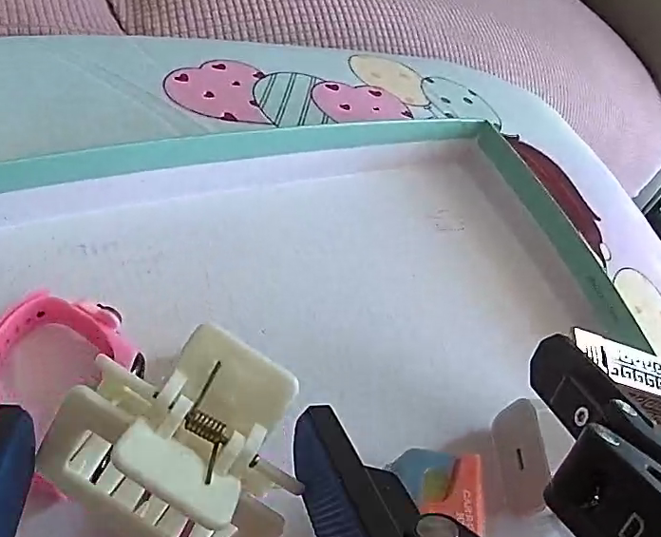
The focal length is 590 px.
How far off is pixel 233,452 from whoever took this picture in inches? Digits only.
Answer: 3.8
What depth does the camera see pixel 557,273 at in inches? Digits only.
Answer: 11.3
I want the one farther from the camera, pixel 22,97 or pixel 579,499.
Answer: pixel 22,97
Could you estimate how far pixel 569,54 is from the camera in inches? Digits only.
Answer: 23.9
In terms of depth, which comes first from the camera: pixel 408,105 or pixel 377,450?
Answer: pixel 377,450
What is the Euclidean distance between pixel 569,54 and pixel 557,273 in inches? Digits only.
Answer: 17.1
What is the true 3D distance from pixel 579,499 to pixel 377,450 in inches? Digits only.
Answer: 3.8
